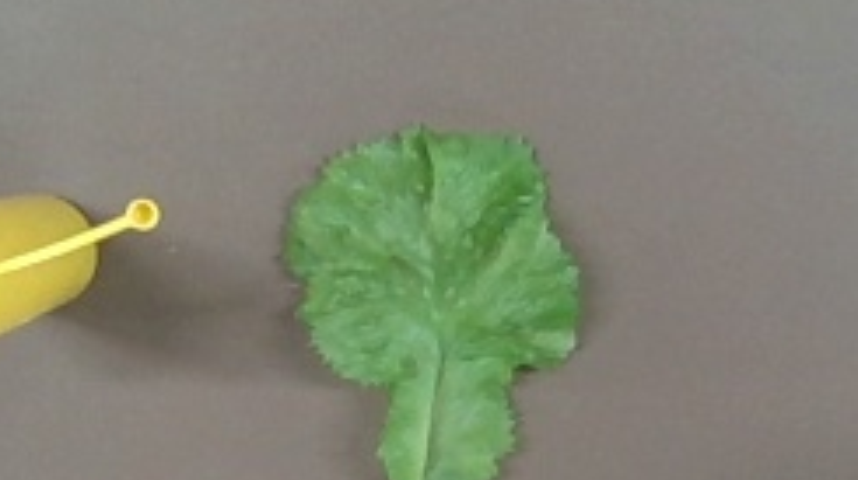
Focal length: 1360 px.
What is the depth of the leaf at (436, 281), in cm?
56.4
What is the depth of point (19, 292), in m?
0.45
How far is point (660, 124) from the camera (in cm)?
55.8
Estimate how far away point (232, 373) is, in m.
0.58
